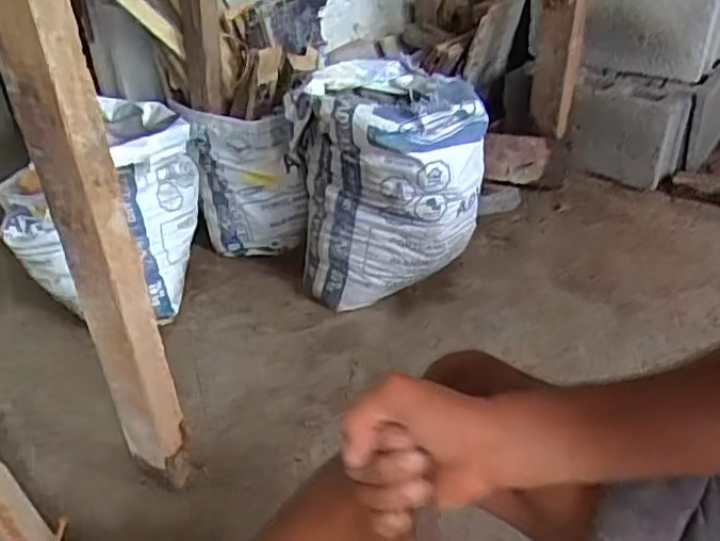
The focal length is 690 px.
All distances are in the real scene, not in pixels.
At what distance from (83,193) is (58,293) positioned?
2.042 feet

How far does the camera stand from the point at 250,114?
1.253 m

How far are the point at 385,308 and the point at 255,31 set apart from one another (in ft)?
1.929

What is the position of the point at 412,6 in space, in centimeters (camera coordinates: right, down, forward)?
(14.9, -74.5, 195.1)

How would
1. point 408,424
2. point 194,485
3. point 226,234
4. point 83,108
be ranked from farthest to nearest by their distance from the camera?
point 226,234
point 194,485
point 83,108
point 408,424

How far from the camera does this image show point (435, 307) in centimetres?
124.7

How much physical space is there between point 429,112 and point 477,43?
642mm

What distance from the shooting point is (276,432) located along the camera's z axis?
1.006 metres

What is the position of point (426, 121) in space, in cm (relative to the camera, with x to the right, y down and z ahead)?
(10.3, -22.9, 106.3)

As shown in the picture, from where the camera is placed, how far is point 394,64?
135.4cm

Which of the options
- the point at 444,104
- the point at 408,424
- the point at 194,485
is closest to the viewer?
the point at 408,424

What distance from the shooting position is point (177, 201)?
1268 mm

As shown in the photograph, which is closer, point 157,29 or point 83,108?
point 83,108

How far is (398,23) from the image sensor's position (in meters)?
1.937

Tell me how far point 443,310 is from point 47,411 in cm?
66.9

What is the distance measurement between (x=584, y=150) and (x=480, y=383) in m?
1.199

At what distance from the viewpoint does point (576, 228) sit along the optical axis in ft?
4.829

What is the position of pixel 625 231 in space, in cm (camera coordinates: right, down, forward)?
(56.2, -8.2, 146.0)

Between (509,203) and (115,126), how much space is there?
843 mm

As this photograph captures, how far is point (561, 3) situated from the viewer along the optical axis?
1489 mm

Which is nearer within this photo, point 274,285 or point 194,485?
point 194,485

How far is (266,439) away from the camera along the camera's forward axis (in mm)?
996

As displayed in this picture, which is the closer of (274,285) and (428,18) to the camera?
(274,285)
